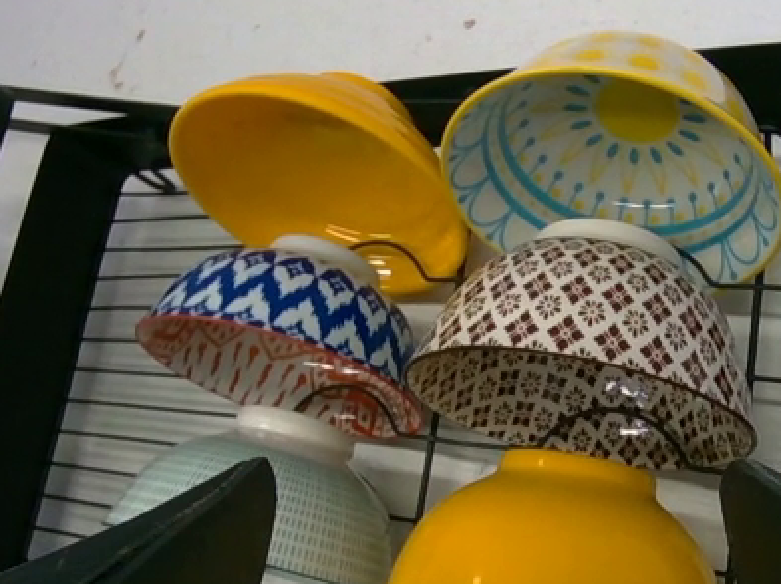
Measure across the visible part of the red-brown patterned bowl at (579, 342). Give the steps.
Physical size: about 9.1 cm
Edges: (439, 319), (745, 373)
Size in the image = sqrt((745 - 439)^2 + (373 - 319)^2) = 311 px
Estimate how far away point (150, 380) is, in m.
0.434
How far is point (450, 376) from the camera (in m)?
0.279
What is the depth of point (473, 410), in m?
0.296
